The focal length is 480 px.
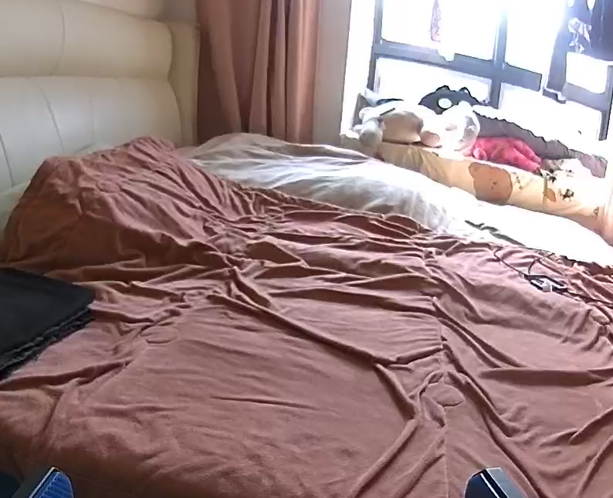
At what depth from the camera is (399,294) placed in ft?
2.945

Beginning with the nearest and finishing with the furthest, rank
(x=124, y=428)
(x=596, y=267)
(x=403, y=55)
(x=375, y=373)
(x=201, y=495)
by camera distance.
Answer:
(x=201, y=495)
(x=124, y=428)
(x=375, y=373)
(x=596, y=267)
(x=403, y=55)

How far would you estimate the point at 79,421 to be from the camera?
420 millimetres

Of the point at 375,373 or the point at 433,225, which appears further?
the point at 433,225

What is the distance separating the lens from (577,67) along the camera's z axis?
2.014 metres

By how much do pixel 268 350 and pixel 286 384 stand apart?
82 mm

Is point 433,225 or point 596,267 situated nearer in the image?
point 596,267

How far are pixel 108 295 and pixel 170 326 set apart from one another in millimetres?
141

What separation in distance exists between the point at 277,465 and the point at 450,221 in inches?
47.23

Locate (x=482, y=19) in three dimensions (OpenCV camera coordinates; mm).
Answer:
(1018, -1346, 2386)

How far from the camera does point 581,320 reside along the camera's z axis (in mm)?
858

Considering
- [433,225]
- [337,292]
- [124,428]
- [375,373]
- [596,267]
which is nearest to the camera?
[124,428]

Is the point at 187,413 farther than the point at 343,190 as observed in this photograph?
No

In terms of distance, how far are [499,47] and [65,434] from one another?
279.7cm

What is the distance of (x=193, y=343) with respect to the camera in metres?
0.626

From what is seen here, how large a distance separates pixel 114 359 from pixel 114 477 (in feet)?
0.657

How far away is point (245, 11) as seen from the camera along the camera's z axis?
5.883 ft

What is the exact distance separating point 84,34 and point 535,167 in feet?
6.062

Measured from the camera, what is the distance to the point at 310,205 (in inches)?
52.17

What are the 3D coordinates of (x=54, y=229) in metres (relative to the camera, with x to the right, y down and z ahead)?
(-0.458, -0.049, 0.790)

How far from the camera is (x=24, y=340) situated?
1.654 feet

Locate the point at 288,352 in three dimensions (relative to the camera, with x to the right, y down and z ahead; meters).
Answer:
(-0.024, 0.140, 0.635)

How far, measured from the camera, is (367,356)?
635 mm
